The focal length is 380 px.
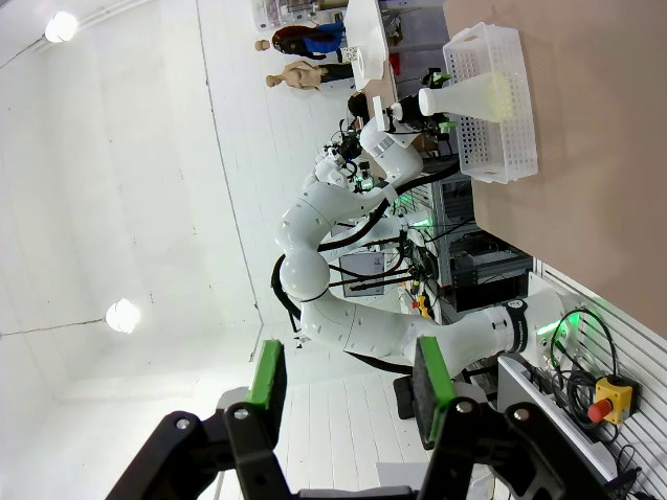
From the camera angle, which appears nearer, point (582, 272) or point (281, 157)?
point (582, 272)

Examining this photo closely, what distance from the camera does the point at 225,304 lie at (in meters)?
4.862

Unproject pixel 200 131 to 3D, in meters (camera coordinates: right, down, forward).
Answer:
(-1.531, -1.374, 4.046)

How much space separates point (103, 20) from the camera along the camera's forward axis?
3.377 m

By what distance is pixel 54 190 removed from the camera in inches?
156.69

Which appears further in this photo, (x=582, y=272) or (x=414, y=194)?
(x=414, y=194)

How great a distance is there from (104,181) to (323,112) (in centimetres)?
281.6

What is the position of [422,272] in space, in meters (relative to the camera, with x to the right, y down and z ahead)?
(0.486, 0.122, 2.029)

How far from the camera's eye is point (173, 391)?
3969 millimetres

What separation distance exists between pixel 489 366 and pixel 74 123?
17.394 feet

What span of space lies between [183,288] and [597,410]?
4.834 m

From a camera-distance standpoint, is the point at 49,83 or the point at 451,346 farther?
the point at 49,83

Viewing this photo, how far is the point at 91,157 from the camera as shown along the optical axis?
154.83 inches

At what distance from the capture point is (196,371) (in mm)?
4316

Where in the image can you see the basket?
(502,157)

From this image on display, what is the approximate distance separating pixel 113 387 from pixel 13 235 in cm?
229.0

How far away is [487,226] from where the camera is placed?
0.876 m

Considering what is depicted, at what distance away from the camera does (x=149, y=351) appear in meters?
4.738
